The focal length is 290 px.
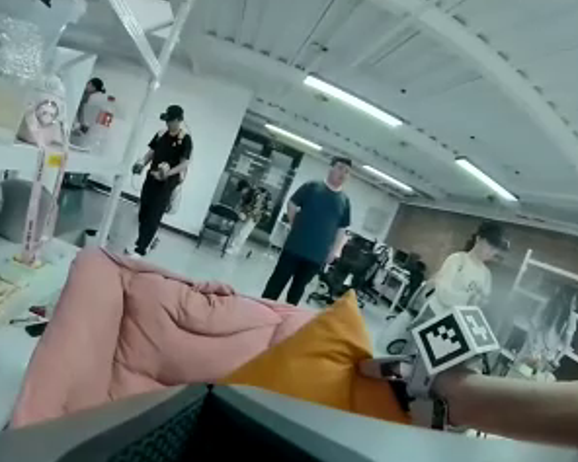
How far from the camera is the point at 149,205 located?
8.801ft

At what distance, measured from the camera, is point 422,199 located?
5.71 meters

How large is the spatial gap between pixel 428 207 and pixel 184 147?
469.7 cm

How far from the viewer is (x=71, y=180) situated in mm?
3497

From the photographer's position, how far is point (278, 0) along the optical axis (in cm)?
240.6

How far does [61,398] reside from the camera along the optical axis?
1.125 ft

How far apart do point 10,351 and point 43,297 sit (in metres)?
0.43

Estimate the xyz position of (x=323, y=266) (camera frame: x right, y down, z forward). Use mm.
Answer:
(335, 337, 2903)

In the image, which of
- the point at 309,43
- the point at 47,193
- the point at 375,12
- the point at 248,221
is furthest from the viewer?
the point at 248,221

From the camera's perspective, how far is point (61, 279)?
0.75 meters

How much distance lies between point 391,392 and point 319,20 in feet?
10.19

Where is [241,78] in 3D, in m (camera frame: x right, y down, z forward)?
(-0.676, -2.463, 4.433)

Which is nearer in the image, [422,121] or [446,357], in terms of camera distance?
[446,357]

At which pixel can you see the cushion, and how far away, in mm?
(329, 359), 444 mm

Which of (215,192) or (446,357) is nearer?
(446,357)

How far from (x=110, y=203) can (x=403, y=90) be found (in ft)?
11.34

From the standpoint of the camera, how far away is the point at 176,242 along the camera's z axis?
13.756 feet

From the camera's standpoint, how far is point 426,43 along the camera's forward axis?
7.755 ft
